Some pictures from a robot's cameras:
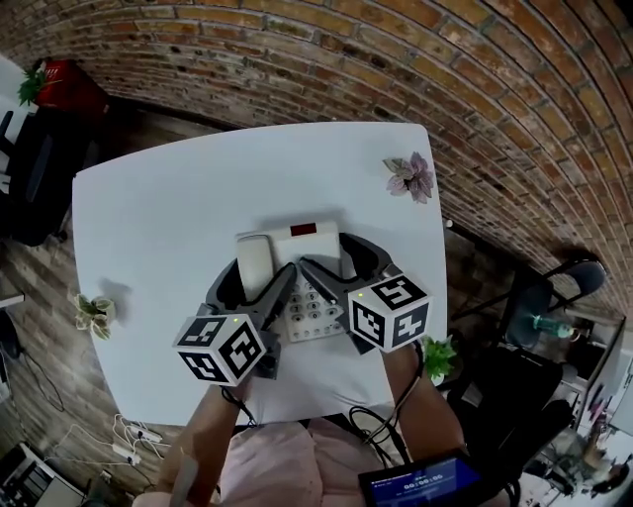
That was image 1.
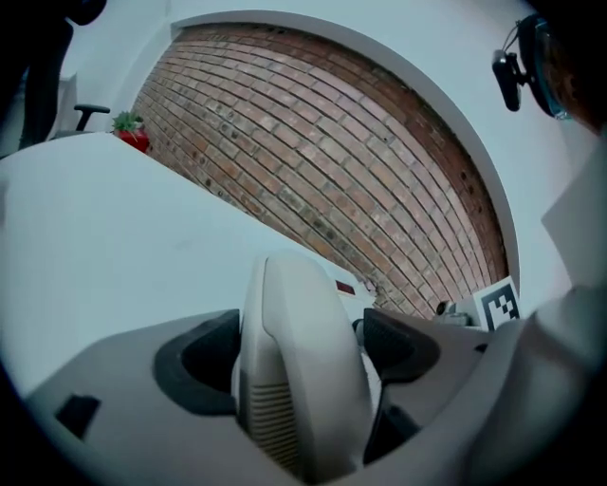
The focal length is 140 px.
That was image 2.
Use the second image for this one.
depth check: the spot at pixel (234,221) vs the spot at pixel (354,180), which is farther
spot at pixel (354,180)

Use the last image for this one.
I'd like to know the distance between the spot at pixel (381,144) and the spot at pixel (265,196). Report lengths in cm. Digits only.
47.0

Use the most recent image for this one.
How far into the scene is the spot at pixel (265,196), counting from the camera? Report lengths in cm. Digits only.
52.7

